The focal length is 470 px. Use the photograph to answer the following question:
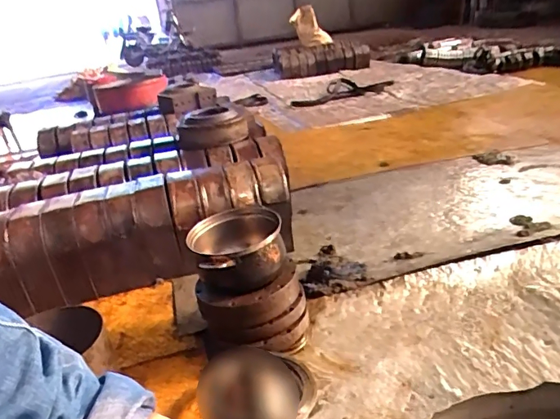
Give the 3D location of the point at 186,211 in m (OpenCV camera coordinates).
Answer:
(-0.282, 0.005, 1.431)

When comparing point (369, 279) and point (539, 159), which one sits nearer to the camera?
point (369, 279)

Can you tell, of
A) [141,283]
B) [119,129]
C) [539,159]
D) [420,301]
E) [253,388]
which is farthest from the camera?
[119,129]

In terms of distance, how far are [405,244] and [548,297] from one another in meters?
0.425

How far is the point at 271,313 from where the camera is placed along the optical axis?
40.51 inches

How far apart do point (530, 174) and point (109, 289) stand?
1.766 meters

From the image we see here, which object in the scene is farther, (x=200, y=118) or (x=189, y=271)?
(x=200, y=118)

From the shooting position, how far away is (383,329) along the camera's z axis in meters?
1.098

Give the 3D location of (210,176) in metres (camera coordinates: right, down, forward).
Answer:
(-0.219, -0.106, 1.490)

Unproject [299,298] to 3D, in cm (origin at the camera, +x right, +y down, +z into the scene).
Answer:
(4.4, 20.1, 106.9)

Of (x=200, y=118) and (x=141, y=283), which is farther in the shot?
(x=200, y=118)

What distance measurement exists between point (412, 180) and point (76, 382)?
1.753m

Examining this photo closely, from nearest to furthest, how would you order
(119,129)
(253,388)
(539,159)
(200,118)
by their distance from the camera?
(253,388), (200,118), (539,159), (119,129)

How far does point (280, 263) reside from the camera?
106.5 centimetres

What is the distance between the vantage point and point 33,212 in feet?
4.764

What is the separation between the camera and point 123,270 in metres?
1.435

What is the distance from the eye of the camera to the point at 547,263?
1.288 metres

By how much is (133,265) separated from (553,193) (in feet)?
5.074

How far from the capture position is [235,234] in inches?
46.93

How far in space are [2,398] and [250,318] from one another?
0.780 meters

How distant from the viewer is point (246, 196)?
4.832ft

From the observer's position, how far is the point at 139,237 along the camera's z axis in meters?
1.403

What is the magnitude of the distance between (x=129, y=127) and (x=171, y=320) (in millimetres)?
1553
